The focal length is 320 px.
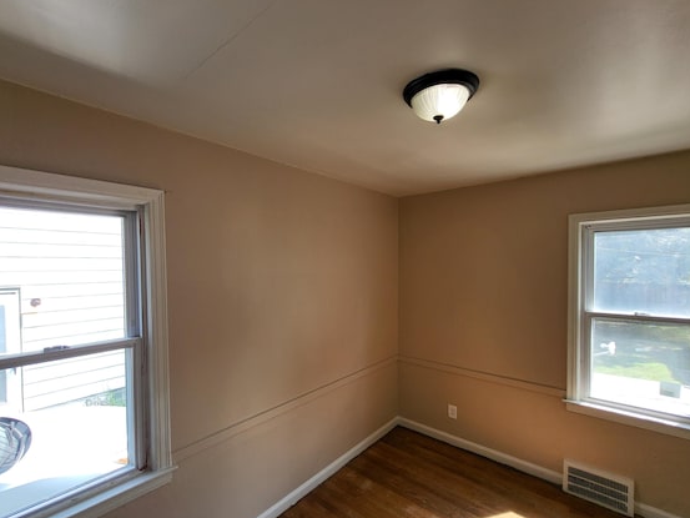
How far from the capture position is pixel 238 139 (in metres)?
1.86

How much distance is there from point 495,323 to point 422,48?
2430mm

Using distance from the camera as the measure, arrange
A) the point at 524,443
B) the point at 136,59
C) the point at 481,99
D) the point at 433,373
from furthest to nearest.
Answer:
the point at 433,373, the point at 524,443, the point at 481,99, the point at 136,59

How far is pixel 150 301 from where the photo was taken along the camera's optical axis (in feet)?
5.25

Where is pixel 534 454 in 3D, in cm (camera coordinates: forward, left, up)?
(264, -156, -162)

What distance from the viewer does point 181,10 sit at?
0.90 m

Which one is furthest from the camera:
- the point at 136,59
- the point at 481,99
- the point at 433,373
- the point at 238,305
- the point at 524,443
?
the point at 433,373

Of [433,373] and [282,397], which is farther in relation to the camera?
[433,373]

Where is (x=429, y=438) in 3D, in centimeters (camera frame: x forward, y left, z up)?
(320, -85, -181)

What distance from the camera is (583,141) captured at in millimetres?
1961

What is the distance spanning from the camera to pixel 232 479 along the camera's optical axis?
1.93 metres

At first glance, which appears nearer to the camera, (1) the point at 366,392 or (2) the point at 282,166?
(2) the point at 282,166

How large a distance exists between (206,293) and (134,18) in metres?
1.28

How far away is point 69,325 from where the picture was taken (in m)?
1.44

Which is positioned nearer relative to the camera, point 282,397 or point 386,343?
point 282,397

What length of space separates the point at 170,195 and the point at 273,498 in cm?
209

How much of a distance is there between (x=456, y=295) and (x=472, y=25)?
243cm

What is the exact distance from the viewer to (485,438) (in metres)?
2.89

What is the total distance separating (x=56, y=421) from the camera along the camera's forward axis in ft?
4.70

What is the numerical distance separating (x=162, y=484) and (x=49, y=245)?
1302mm

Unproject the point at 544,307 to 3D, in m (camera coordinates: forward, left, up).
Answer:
(2.63, -1.61, -0.40)

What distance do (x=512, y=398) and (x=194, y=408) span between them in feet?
8.25

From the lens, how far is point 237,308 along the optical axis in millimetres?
1974
